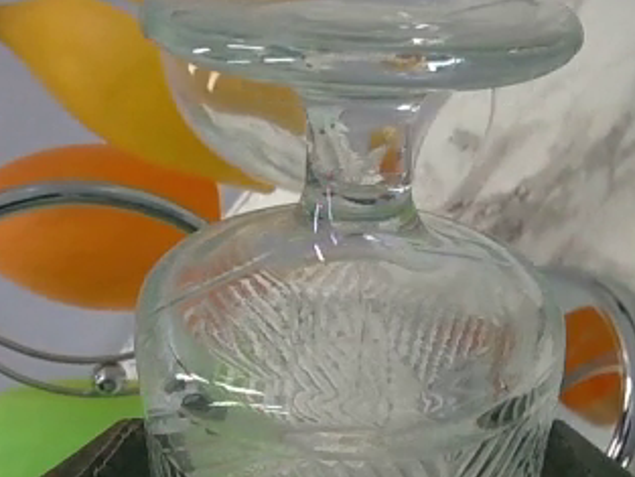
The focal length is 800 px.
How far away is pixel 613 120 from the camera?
43.4 centimetres

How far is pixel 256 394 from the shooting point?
0.11 metres

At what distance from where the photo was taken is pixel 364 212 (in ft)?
0.38

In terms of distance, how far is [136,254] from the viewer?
1.228ft

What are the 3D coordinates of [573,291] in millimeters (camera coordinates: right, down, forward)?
(130, 27, 395)

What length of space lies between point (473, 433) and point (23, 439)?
0.26 metres

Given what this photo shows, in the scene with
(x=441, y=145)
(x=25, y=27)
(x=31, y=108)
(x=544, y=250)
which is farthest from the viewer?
(x=31, y=108)

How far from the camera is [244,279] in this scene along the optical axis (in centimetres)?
11.9

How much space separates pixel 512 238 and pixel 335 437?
384mm

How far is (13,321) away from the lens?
0.93 m

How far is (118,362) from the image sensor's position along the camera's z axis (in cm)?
32.2

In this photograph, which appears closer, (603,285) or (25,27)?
(25,27)

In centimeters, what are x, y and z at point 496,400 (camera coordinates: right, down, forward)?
(2.6, 2.3, 11.2)

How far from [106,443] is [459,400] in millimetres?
58

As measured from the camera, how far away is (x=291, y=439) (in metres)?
0.11

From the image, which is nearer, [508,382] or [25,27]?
[508,382]

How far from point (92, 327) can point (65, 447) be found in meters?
0.67

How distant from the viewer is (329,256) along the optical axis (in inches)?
4.62

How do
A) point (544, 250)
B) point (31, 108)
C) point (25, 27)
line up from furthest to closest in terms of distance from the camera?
point (31, 108) → point (544, 250) → point (25, 27)

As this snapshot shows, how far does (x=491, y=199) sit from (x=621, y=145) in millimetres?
96

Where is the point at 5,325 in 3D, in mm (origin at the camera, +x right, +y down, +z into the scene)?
(-359, 102, 937)

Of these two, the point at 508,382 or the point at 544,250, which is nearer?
the point at 508,382

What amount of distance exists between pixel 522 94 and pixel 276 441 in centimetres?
43.3
